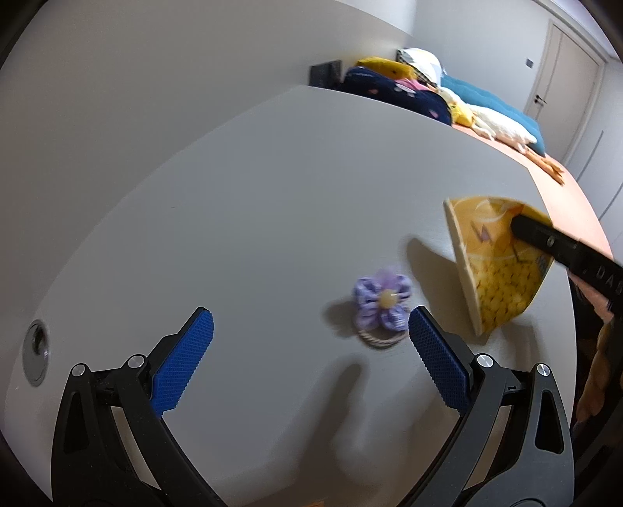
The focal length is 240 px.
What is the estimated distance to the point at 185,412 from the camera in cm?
9.8

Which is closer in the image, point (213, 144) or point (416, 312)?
point (416, 312)

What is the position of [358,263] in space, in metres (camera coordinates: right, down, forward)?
(0.031, 0.010, 0.165)

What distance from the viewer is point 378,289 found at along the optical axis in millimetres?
136

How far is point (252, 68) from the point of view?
28.0 centimetres

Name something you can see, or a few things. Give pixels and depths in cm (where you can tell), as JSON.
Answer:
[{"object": "small lilac fabric flower", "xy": [384, 302], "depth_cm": 13.3}, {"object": "round metal grommet", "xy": [36, 345]}]

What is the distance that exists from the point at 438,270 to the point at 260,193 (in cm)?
15.9

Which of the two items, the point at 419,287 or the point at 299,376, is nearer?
the point at 299,376

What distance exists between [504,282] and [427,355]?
0.096 metres

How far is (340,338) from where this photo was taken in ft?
0.436

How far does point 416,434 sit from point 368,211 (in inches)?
6.67

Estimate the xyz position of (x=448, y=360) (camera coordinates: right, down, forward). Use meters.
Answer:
(0.048, 0.039, 0.069)

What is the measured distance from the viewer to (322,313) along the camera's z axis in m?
0.142

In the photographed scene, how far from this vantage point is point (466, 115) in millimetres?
1059

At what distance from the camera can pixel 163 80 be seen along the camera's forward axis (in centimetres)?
16.9

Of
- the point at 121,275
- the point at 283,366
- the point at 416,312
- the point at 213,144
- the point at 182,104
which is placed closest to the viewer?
the point at 416,312

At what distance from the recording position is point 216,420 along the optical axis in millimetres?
98

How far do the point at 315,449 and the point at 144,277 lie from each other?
0.160 metres
